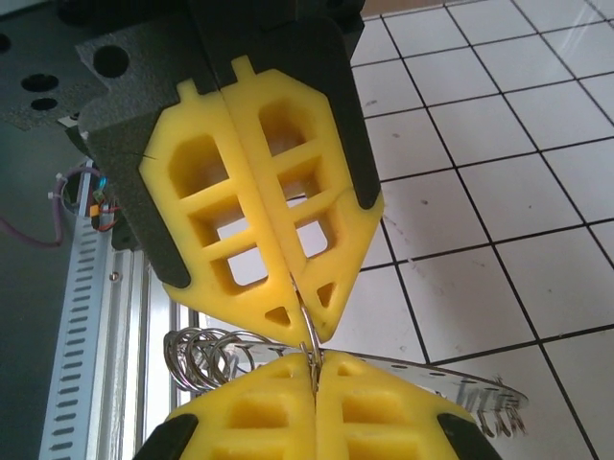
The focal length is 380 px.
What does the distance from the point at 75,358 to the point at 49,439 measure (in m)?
0.066

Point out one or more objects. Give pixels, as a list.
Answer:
- keyring (314, 340)

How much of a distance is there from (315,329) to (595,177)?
456 millimetres

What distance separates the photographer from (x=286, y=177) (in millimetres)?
80

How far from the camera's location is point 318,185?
0.087 meters

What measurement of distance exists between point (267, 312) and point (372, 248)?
31.0cm

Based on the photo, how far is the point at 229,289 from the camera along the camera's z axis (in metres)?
0.083

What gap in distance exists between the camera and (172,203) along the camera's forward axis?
0.240ft

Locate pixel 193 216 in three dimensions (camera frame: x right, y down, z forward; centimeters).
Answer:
(-2.3, -0.4, 7.6)

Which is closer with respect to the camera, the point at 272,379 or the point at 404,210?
the point at 272,379

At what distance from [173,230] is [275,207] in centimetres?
2.1

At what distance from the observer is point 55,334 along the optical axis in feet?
1.191

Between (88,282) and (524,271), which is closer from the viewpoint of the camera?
(524,271)

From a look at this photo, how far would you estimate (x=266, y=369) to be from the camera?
80 millimetres

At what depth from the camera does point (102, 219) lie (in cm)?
41.4

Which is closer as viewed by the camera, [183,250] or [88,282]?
[183,250]

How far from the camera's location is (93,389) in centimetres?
33.6

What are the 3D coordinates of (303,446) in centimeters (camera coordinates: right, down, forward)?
(0.0, 3.1, 5.6)
